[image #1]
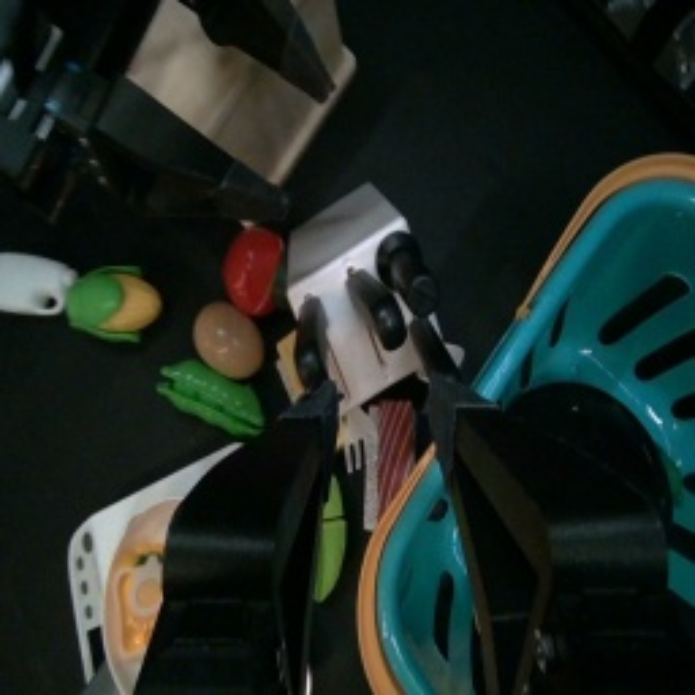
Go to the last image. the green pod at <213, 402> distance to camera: 0.304 metres
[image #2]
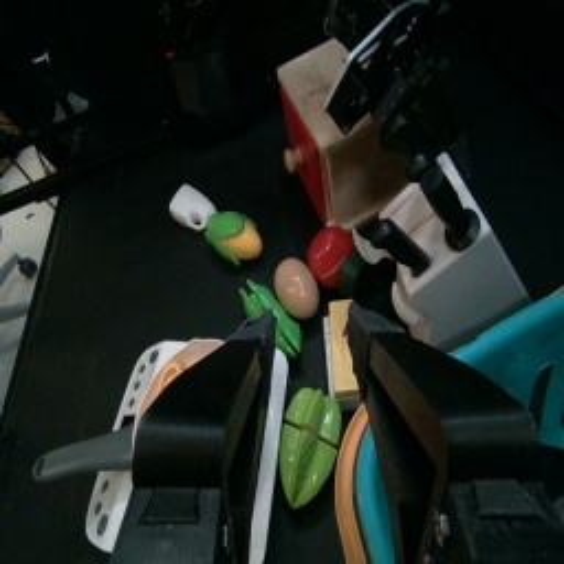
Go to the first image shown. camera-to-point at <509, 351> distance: 0.213 metres
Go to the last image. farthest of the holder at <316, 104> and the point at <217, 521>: the holder at <316, 104>
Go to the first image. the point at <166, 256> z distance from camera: 0.340 metres
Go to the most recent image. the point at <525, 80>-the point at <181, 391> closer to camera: the point at <181, 391>
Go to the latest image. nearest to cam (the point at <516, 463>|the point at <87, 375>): the point at <516, 463>
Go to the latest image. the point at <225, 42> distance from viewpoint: 0.499 metres
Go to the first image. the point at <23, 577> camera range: 0.329 metres
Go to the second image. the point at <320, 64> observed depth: 0.408 metres
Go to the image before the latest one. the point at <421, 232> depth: 0.326 metres
